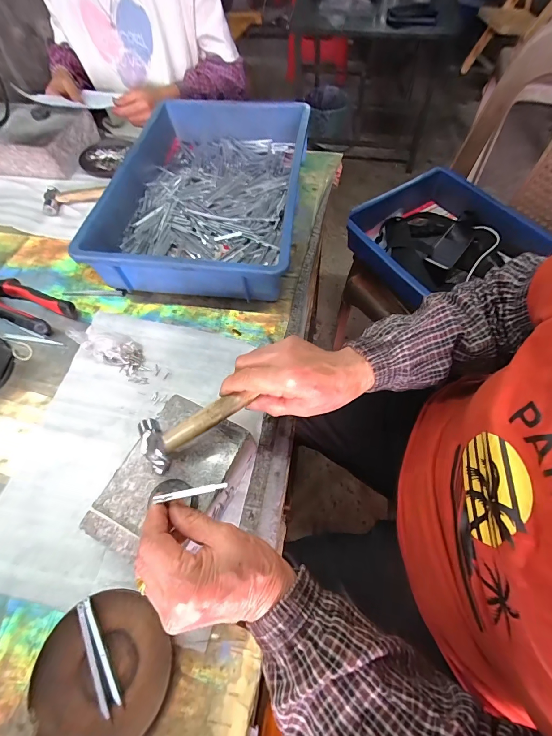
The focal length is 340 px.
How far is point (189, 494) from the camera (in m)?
0.247
